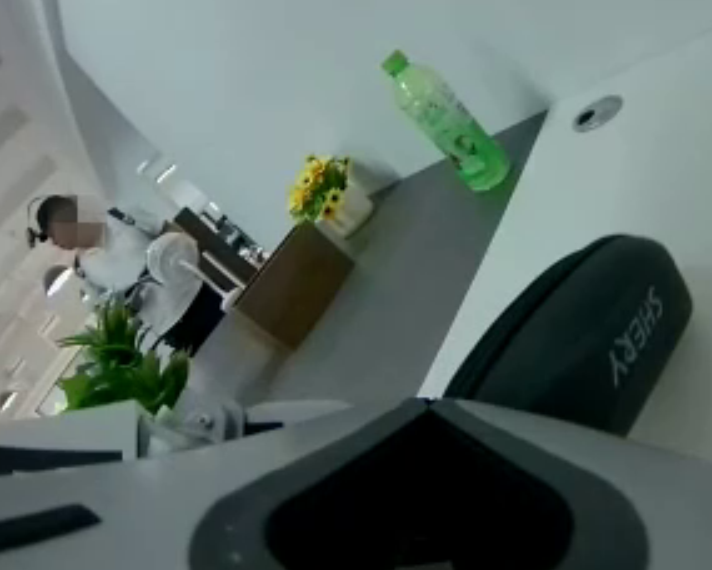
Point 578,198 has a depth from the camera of 11.6 in.
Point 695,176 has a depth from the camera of 7.9 in.
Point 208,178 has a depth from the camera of 56.3 in.
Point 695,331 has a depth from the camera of 6.1 in.
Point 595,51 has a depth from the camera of 13.8 in.
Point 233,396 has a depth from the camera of 26.5 in.
